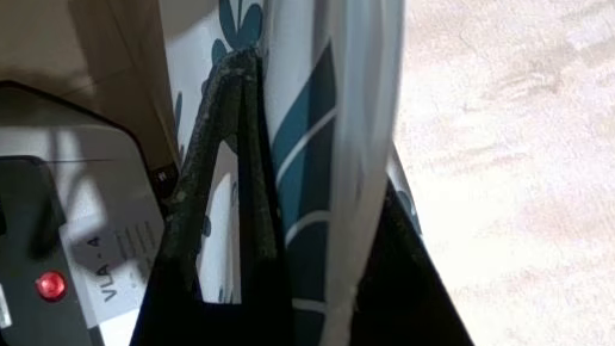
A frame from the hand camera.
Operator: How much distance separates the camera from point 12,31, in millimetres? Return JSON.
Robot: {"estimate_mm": 1051}
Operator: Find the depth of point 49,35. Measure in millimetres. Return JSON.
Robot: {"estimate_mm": 1055}
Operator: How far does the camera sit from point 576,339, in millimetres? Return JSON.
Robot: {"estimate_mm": 237}
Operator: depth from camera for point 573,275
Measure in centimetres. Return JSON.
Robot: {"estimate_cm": 24.1}
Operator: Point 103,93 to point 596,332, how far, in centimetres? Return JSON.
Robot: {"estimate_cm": 90.0}
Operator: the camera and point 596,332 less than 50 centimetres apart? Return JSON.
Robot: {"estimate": true}
